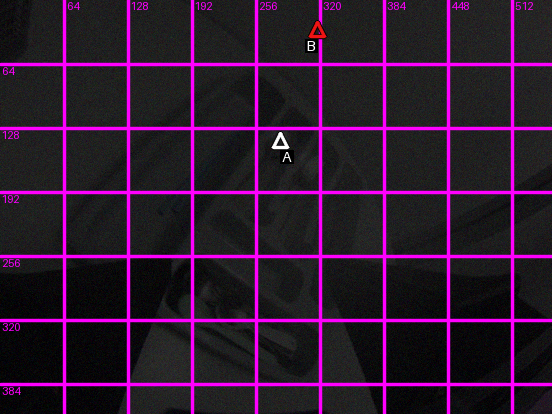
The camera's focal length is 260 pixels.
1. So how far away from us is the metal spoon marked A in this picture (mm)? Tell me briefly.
Estimated at 396 mm.
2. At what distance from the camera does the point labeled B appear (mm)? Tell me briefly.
That's 462 mm.
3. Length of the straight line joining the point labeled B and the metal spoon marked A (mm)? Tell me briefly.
Best guess: 297 mm.
